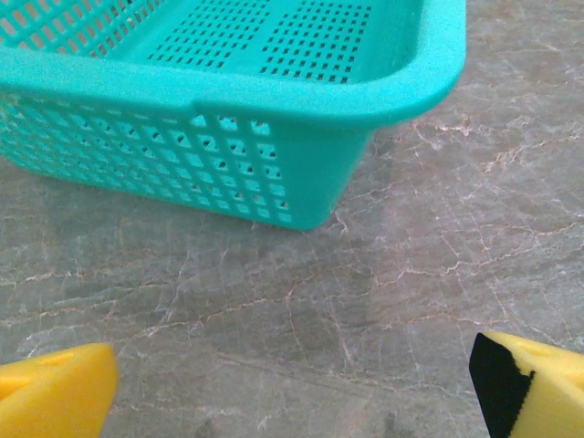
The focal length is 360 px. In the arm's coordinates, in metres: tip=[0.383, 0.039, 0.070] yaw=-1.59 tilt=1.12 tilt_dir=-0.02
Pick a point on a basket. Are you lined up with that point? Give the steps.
Basket: at (240, 109)
Going straight down, the gripper lands at: (293, 401)
Error right in the image ≈ -0.011 m
Error up in the image ≈ 0.043 m
Image right, in the arm's axes = (cos(yaw), sin(yaw)) = (cos(-1.59), sin(-1.59)) = (-0.019, -1.000)
Image up, in the arm's axes = (-sin(yaw), cos(yaw)) = (1.000, -0.019)
Move = error right · image right + error up · image up = -0.011 · (-0.019, -1.000) + 0.043 · (1.000, -0.019) = (0.043, 0.010) m
Target = tip + move = (0.383, 0.039) + (0.043, 0.010) = (0.426, 0.049) m
Distance to move = √(0.043² + 0.010²) = 0.044 m
Lined up (within 0.02 m)? 0.044 ≥ 0.02, so no
